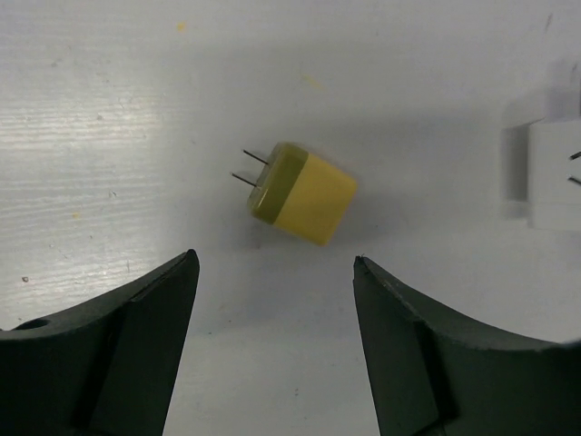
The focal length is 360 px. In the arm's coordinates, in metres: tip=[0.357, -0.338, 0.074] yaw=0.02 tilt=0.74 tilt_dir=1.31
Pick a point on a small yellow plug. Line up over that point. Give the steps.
Small yellow plug: at (304, 193)
Going straight down, the gripper lands at: (254, 234)
Offset right in the image ≈ 0.022 m
Offset up in the image ≈ 0.026 m
Image right, in the arm's axes = (cos(yaw), sin(yaw)) = (cos(0.02), sin(0.02)) = (1.000, 0.020)
Image up, in the arm's axes = (-sin(yaw), cos(yaw)) = (-0.020, 1.000)
Move = offset right * image right + offset up * image up = 0.022 * (1.000, 0.020) + 0.026 * (-0.020, 1.000) = (0.021, 0.026) m
Goal = tip + move = (0.357, -0.338) + (0.021, 0.026) = (0.378, -0.312) m
Length of the move = sqrt(0.021^2 + 0.026^2) = 0.033 m
Lined up already (within 0.02 m)? 0.033 >= 0.02, so no
